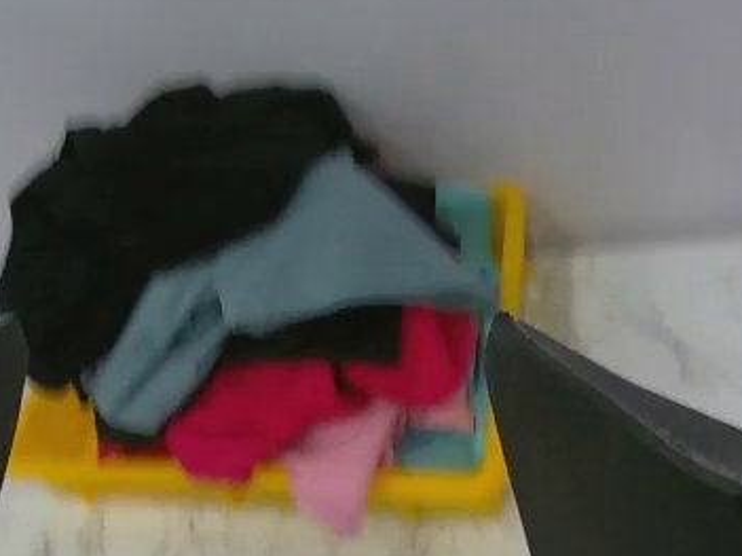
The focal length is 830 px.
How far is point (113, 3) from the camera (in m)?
0.57
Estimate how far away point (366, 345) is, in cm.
46.3
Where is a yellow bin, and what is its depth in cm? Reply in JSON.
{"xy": [58, 434], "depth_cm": 62.9}
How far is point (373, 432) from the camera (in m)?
0.47
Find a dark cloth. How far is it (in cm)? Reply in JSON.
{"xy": [146, 195], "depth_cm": 47.3}
